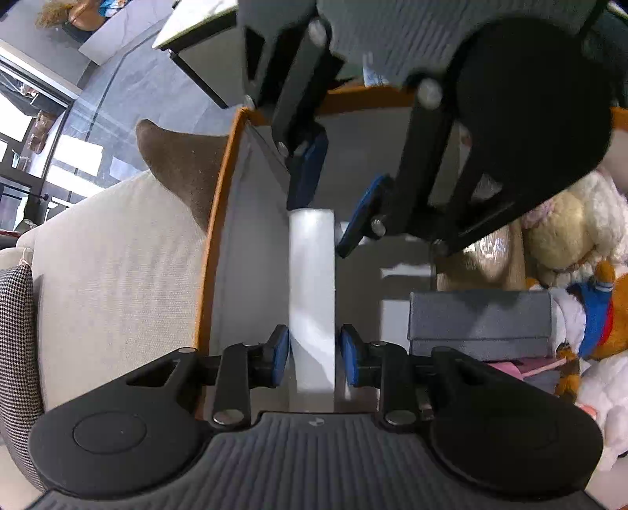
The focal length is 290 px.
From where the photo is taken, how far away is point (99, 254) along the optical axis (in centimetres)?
27.3

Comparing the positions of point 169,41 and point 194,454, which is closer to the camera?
point 194,454

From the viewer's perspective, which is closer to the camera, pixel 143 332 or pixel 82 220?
pixel 143 332

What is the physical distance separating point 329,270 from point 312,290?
1.2 cm

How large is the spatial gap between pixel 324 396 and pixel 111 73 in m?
2.443

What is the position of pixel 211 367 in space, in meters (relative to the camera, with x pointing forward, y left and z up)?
(0.090, 0.037, -0.036)

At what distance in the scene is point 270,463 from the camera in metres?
0.045

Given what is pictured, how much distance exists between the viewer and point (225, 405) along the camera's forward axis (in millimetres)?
64

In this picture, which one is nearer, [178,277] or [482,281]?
[482,281]

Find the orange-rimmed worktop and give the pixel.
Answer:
(220,220)

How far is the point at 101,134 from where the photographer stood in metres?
1.215

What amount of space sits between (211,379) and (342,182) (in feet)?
0.451

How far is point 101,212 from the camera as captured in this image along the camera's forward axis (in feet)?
0.964

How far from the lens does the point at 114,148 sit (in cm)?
111.7

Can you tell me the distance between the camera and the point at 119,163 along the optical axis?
42.06 inches

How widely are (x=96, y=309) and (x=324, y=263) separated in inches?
11.23

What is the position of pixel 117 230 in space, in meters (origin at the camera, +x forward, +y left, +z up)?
(0.268, 0.224, 0.036)

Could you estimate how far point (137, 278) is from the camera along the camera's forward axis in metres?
0.239
